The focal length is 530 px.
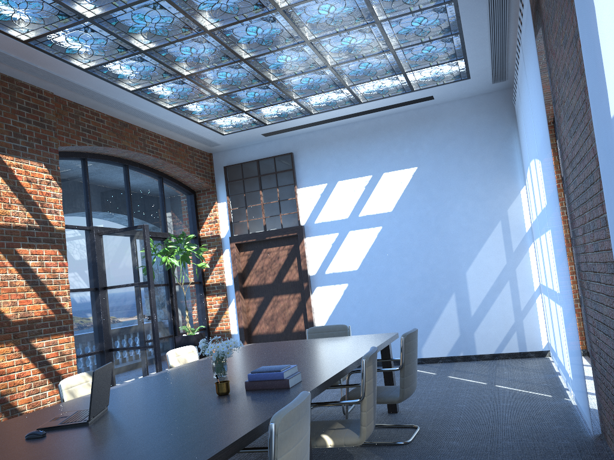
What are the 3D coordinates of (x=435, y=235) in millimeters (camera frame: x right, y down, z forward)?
(2001, -241, 8266)

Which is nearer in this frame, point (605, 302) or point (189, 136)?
point (605, 302)

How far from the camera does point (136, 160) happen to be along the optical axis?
808 centimetres

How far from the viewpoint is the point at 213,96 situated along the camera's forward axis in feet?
22.8

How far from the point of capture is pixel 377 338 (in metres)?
5.36

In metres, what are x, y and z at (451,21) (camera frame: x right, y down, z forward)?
(1.53, -2.43, 5.63)

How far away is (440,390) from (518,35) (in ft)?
13.2

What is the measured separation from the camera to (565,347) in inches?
208

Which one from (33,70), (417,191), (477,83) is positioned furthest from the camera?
(417,191)

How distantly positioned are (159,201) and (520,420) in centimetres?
634

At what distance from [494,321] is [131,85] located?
598 centimetres

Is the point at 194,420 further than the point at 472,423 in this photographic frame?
No

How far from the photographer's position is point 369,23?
5445 millimetres

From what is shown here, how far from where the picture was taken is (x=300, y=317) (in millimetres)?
9069

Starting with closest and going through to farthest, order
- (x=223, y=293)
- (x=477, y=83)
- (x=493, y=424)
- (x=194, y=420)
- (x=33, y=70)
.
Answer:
(x=194, y=420)
(x=493, y=424)
(x=33, y=70)
(x=477, y=83)
(x=223, y=293)

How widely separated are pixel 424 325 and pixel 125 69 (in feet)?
18.1

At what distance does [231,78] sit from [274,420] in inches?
205

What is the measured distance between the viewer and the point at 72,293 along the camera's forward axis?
6.74m

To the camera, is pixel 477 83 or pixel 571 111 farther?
pixel 477 83

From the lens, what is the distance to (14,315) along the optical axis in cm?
536

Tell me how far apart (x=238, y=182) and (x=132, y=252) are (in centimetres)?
288

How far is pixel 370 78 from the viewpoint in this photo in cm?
694

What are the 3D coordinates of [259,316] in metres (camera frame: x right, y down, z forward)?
(-0.83, 1.15, 9.32)
